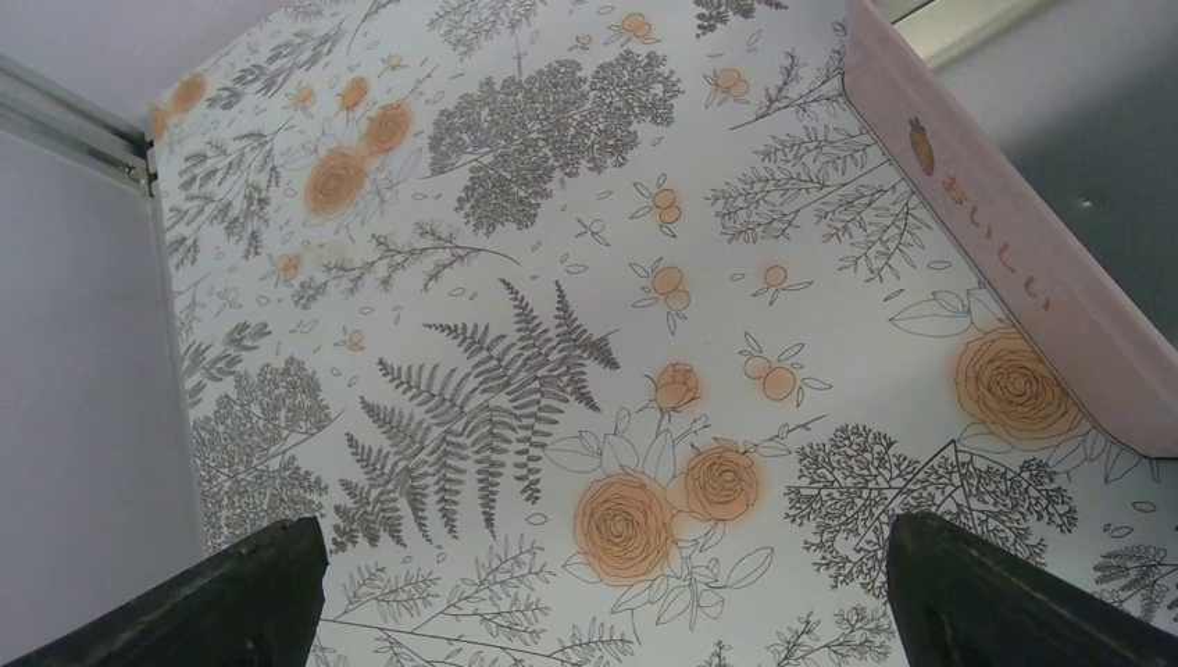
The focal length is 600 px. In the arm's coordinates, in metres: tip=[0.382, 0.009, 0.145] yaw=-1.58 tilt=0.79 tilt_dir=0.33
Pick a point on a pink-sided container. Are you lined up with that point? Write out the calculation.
Pink-sided container: pixel (1110, 355)
Going straight down, the gripper lands at: (721, 529)
Gap right in the picture ≈ 0.112 m
Gap up in the picture ≈ 0.045 m
Picture right, in the arm's axes = (cos(yaw), sin(yaw)) = (cos(-1.58), sin(-1.58)) = (-0.009, -1.000)
Picture up, in the arm's axes = (-sin(yaw), cos(yaw)) = (1.000, -0.009)
Move = gap right × picture right + gap up × picture up = 0.112 × (-0.009, -1.000) + 0.045 × (1.000, -0.009) = (0.044, -0.112) m
New position = tip + move = (0.382, 0.009) + (0.044, -0.112) = (0.426, -0.103) m
Length of the move = √(0.044² + (-0.112)²) = 0.120 m
Lined up (within 0.02 m)? 0.120 ≥ 0.02, so no
